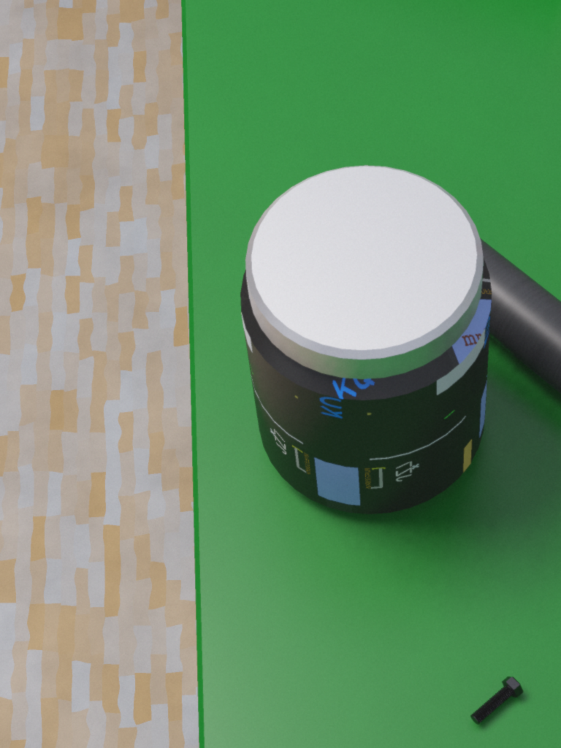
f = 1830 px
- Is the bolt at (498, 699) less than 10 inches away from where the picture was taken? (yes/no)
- no
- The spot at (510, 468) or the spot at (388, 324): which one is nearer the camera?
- the spot at (388, 324)
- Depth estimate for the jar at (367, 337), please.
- about 21 inches
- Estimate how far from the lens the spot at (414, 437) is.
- about 23 inches
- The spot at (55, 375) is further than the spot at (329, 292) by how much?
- about 42 inches
